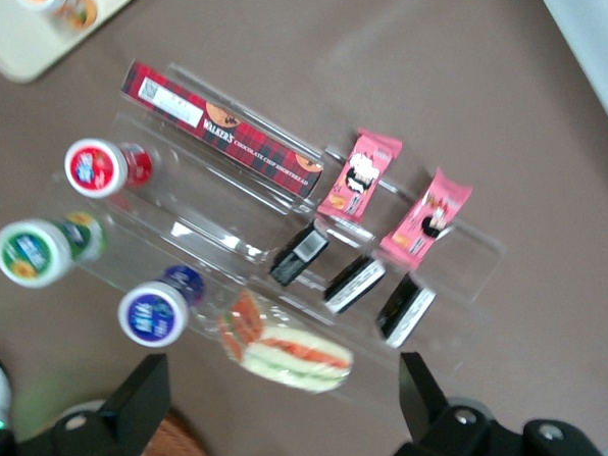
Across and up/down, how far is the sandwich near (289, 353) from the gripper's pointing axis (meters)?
left: 0.01 meters, down: 0.09 meters
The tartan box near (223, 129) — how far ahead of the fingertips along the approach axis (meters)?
about 0.30 meters
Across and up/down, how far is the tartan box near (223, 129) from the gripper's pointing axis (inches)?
left: 4 inches, up: 5 inches
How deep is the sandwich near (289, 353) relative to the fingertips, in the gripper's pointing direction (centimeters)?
about 19 centimeters
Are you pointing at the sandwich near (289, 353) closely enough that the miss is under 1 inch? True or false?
false
